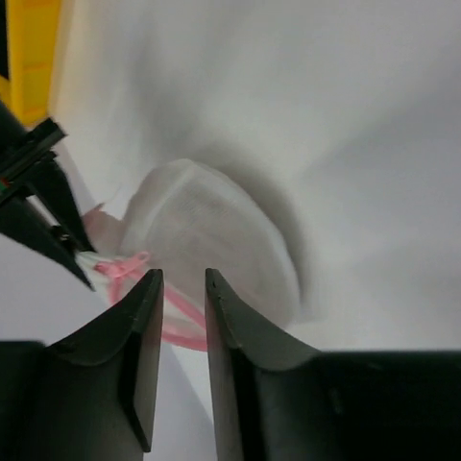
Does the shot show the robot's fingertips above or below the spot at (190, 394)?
above
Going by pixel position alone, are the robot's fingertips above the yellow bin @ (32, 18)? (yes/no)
no
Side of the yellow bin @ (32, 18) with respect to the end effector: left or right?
left
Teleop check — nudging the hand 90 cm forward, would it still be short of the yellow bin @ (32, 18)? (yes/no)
no
